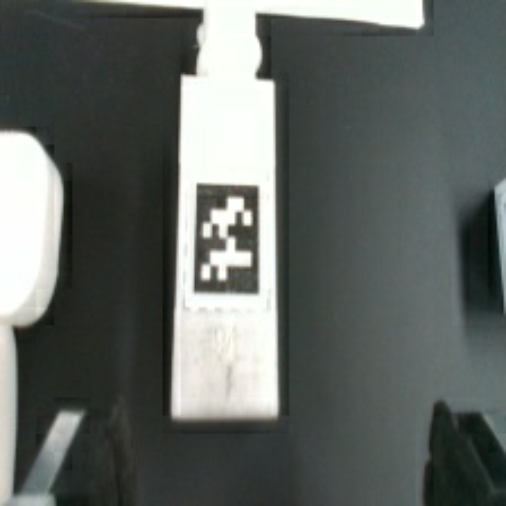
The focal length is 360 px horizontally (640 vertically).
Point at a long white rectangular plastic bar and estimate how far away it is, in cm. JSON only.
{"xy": [233, 339], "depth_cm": 10.6}
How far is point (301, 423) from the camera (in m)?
0.133
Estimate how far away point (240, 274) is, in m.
0.110
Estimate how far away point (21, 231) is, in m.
0.117
